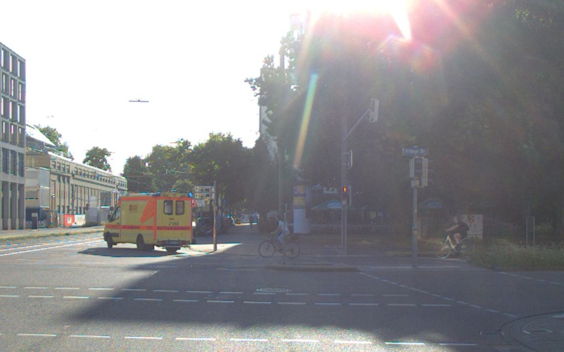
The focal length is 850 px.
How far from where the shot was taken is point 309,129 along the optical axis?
46367mm

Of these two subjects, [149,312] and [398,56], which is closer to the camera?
[149,312]

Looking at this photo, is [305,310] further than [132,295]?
No

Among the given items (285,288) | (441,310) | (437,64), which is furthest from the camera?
(437,64)

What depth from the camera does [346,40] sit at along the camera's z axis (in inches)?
1981

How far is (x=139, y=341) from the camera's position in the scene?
10.9 meters

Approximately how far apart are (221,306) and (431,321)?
385 centimetres

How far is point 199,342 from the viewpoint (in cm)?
1083

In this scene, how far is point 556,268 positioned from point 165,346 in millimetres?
16671

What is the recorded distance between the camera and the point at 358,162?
151 ft

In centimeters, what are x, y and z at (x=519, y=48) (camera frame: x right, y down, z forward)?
(1187, -603, 4295)

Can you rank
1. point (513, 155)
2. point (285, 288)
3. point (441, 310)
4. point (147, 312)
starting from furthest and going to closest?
point (513, 155), point (285, 288), point (441, 310), point (147, 312)

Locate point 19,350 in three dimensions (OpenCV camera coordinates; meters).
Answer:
(-3.11, 1.97, 10.01)

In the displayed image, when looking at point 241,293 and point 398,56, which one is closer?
point 241,293

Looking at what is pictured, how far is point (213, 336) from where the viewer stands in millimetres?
11373

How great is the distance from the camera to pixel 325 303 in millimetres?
16201

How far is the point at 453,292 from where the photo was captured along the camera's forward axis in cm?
1861

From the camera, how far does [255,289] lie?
18.6 metres

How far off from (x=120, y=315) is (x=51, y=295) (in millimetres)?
3502

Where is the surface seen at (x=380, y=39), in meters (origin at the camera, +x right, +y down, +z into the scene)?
(5.12, -6.77, 44.76)

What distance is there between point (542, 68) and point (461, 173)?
23.2ft

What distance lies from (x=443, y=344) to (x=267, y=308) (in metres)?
4.62

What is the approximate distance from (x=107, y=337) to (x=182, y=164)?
225ft
